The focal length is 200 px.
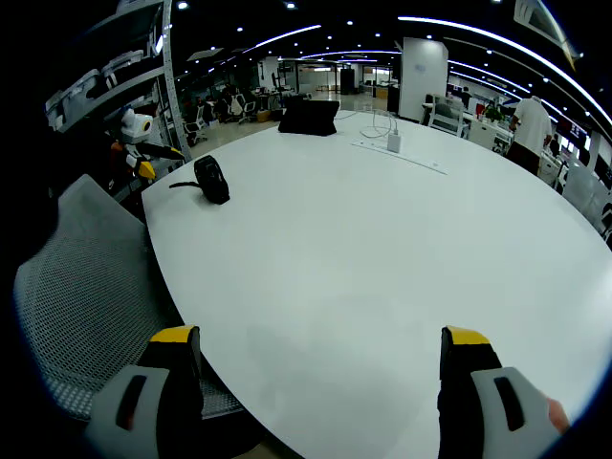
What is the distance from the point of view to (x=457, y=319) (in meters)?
0.17

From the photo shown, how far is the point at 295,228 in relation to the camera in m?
0.30

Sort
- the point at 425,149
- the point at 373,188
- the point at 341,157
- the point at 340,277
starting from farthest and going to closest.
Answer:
the point at 425,149 > the point at 341,157 > the point at 373,188 > the point at 340,277

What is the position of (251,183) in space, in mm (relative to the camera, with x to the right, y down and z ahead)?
(-139, -113, 420)

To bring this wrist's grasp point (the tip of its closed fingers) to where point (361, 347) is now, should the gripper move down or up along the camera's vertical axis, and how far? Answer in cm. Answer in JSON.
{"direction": "down", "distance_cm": 4.8}

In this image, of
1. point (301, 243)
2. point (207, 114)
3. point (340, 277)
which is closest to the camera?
point (340, 277)

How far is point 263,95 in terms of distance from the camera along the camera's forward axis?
414.1 cm

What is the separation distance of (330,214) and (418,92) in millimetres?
6088

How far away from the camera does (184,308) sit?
0.677ft

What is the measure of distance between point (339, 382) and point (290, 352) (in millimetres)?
57

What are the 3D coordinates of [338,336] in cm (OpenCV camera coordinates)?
(2.4, 10.1, 18.2)

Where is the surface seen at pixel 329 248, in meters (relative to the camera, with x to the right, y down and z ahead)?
(0.020, 0.018, 0.270)

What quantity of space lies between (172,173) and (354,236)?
2.137 feet

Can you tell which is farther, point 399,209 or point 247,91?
point 247,91

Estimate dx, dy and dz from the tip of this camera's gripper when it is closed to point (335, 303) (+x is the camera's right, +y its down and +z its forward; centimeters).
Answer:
(1.8, 1.3, 8.4)

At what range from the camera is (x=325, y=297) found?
0.706ft

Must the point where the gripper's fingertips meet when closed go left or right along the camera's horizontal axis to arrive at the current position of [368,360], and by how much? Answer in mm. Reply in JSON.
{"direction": "right", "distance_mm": 47}

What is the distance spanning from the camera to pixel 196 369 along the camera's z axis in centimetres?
7.2

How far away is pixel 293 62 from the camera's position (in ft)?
14.66

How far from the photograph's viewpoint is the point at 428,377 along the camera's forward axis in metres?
0.14

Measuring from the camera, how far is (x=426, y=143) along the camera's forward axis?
60.2 cm

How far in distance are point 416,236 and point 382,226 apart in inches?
2.19

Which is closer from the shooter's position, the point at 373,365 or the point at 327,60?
the point at 373,365

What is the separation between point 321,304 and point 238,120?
5399 mm

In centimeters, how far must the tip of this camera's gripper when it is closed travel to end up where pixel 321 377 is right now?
7.4

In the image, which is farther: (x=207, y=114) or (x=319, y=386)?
(x=207, y=114)

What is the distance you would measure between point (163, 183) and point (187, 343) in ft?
2.09
